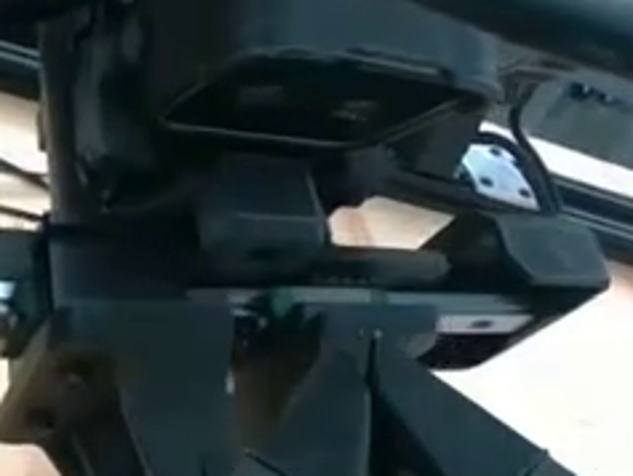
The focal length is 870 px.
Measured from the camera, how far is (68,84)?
0.170 m

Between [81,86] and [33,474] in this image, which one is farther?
[33,474]

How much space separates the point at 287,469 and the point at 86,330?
3.36 inches

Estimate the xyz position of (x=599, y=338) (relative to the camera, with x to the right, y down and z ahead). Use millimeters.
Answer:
(160, 57, 498)

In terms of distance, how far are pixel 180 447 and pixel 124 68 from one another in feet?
0.225

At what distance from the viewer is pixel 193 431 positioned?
0.152 metres

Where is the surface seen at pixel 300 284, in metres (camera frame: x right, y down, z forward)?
(-0.003, 0.009, 0.172)

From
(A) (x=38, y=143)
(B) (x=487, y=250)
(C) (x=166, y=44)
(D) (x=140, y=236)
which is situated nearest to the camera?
(C) (x=166, y=44)

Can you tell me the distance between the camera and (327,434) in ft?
0.257

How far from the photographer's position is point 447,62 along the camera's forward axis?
0.136 m

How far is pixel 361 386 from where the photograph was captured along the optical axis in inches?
3.61

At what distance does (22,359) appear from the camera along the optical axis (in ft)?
0.538

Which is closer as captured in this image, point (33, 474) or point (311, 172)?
point (311, 172)

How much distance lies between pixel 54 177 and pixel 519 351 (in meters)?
0.327

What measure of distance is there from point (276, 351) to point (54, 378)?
42mm

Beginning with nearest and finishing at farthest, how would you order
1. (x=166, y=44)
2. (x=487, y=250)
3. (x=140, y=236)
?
(x=166, y=44) → (x=140, y=236) → (x=487, y=250)

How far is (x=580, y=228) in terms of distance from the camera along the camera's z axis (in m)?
0.211

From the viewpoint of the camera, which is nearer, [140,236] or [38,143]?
[140,236]

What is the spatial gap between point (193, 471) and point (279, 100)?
65mm

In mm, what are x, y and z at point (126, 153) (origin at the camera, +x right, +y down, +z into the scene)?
(-35, -15, 157)

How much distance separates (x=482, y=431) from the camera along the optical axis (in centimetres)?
8.0

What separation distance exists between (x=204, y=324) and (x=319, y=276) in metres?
0.027

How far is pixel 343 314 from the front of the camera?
171mm
